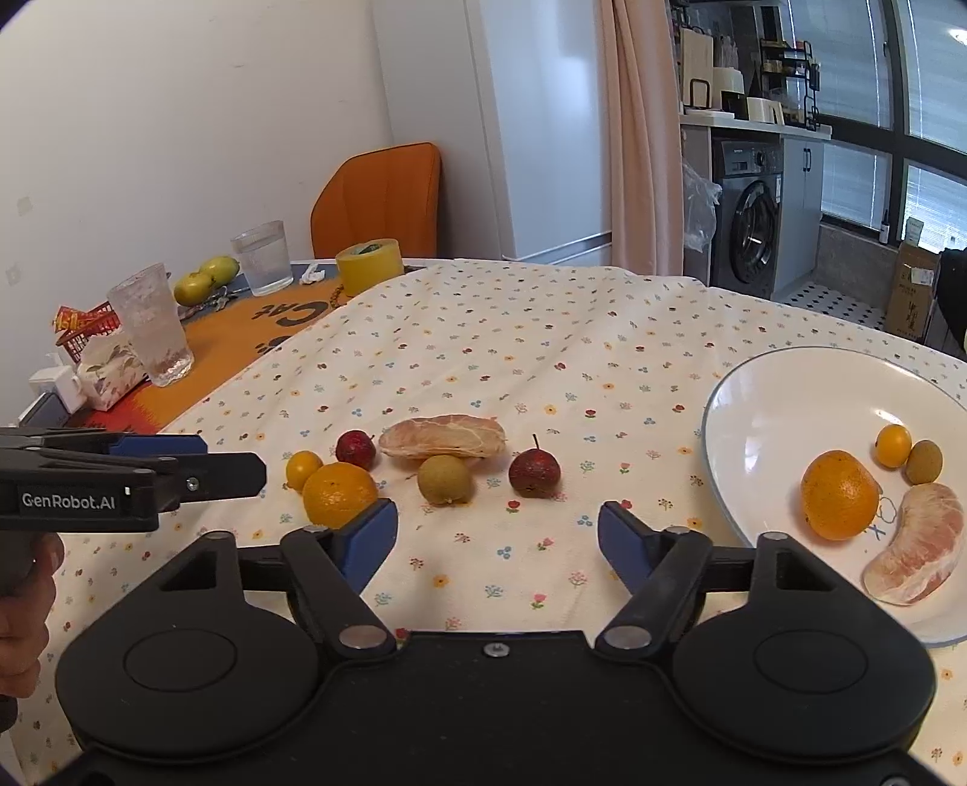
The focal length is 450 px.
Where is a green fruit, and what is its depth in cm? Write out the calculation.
Pixel: (445, 481)
Opposite edges: (417, 484), (470, 474)
Apparent size = sqrt((470 - 417)^2 + (484 - 474)^2) = 54 px
Physical size: about 2.8 cm
Distance from the camera = focal length * physical size / apparent size = 450 * 2.8 / 54 = 23.3 cm
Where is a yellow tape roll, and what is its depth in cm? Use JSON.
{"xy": [370, 263], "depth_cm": 49.7}
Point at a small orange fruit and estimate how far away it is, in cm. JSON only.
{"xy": [840, 492], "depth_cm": 15.1}
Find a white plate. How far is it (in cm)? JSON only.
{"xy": [784, 407], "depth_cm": 22.8}
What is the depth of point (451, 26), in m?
0.750
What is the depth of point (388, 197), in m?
1.071
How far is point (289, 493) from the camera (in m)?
0.250
